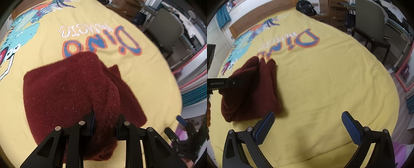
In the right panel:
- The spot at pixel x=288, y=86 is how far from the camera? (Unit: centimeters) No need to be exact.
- Roughly 23 centimeters from the viewpoint.
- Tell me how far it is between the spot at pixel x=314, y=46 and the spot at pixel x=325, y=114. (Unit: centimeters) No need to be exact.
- About 28 centimeters, straight-line.
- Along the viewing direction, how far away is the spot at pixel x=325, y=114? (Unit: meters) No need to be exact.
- About 0.18 meters.
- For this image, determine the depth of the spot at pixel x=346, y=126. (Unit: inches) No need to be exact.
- That's 4 inches.
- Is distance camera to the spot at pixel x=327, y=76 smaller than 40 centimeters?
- yep
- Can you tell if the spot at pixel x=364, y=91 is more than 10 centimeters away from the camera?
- yep
